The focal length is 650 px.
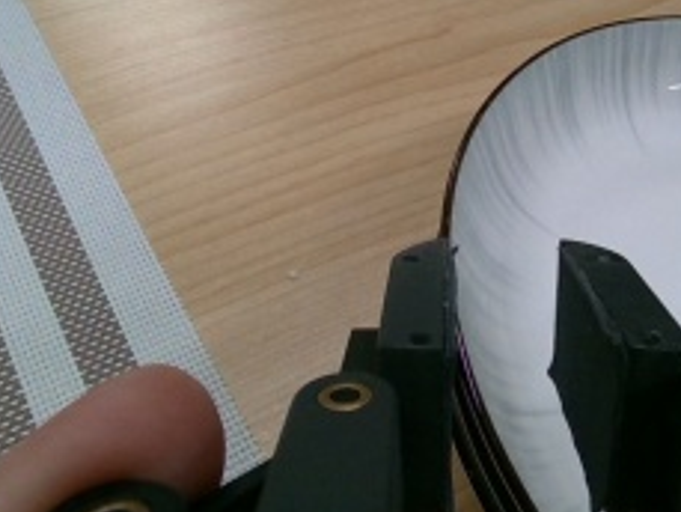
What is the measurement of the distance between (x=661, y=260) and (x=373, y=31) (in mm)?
132

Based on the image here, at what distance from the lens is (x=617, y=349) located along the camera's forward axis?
0.234ft

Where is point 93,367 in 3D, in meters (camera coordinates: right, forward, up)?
(-0.055, 0.157, -0.025)

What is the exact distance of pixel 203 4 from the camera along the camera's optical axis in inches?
9.34

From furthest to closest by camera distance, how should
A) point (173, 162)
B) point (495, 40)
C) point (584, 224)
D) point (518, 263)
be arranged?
point (495, 40) > point (173, 162) > point (584, 224) > point (518, 263)

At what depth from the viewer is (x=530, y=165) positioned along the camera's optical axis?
14.6cm

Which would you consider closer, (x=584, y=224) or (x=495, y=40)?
(x=584, y=224)

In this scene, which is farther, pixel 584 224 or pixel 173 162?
pixel 173 162

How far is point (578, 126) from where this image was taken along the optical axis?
15.9cm

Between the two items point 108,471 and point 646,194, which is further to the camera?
point 646,194

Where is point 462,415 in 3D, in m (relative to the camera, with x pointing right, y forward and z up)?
(0.017, 0.087, -0.022)

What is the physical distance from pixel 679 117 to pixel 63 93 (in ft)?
0.592

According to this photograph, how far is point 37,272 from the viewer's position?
0.171 meters

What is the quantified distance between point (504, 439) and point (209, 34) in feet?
0.586

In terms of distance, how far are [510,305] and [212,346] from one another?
7.5cm

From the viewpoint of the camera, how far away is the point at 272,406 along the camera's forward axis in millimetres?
152

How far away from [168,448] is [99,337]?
3.91 inches

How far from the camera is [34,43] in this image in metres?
0.220

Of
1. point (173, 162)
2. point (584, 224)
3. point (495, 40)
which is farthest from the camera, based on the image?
point (495, 40)

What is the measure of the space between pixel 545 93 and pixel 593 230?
1.42 inches

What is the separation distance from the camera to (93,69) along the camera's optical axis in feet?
0.704

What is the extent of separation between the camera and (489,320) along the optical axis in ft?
0.369

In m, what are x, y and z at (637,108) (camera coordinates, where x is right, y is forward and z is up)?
(0.082, 0.167, 0.041)
